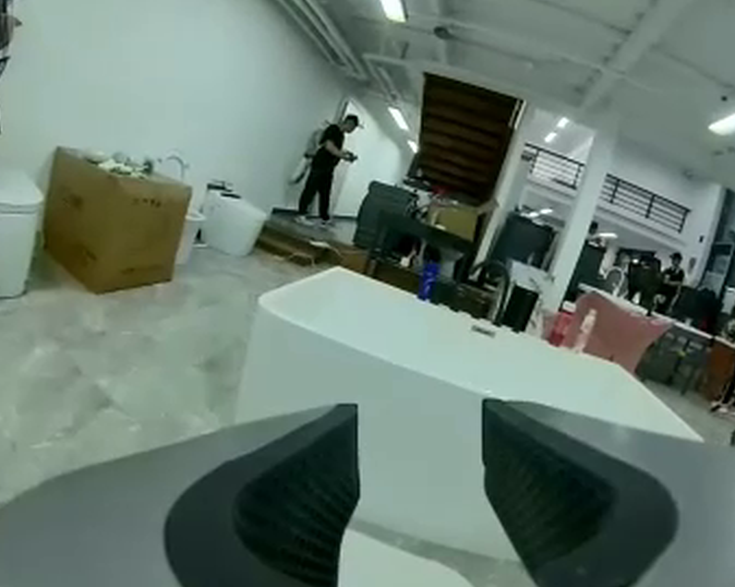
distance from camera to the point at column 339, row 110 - 4.50 m
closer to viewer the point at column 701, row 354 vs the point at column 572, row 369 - the point at column 572, row 369
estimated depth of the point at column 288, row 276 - 3.06 m
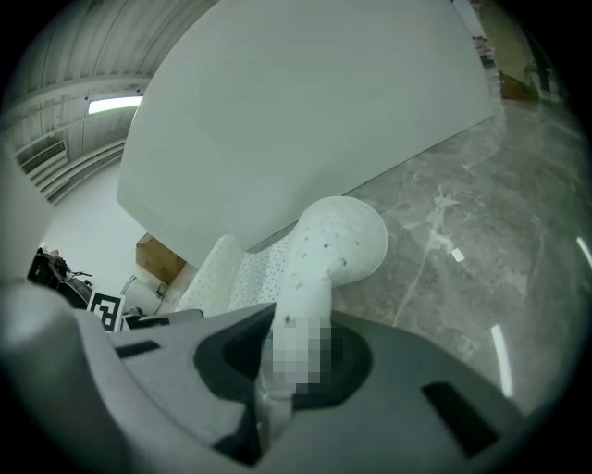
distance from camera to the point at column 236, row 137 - 0.25 m
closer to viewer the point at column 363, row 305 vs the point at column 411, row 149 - the point at column 363, row 305
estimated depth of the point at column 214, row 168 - 0.29 m
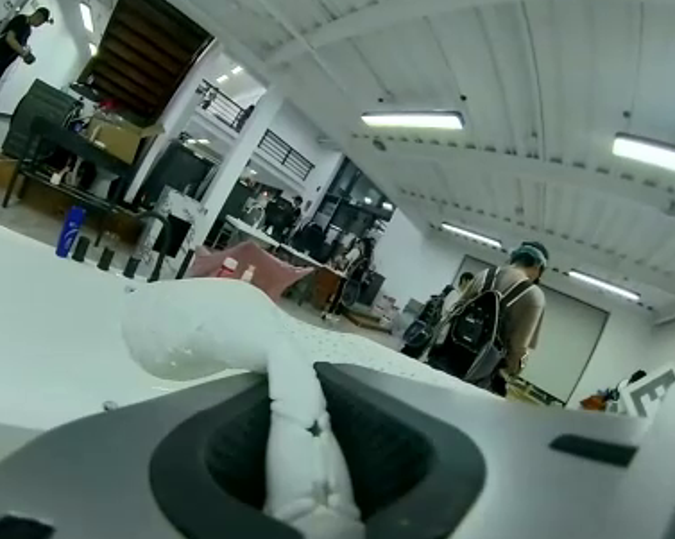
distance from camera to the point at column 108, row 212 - 2.14 m
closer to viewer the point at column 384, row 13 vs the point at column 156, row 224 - the point at column 384, row 13
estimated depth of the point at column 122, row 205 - 2.45 m
